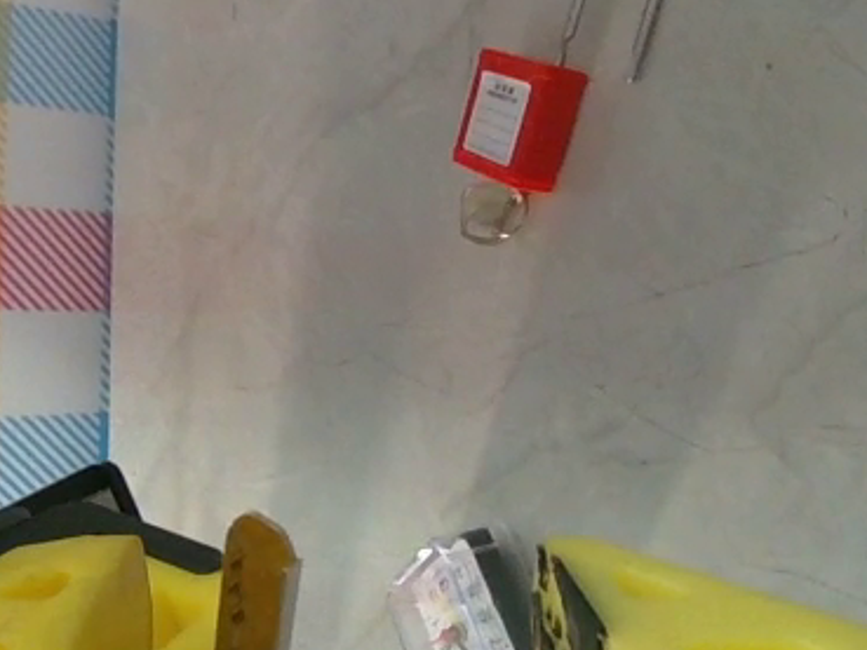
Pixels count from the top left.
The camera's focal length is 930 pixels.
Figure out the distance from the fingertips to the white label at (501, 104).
26.2 cm
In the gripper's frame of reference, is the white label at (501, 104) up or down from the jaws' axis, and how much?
down 3.2 cm
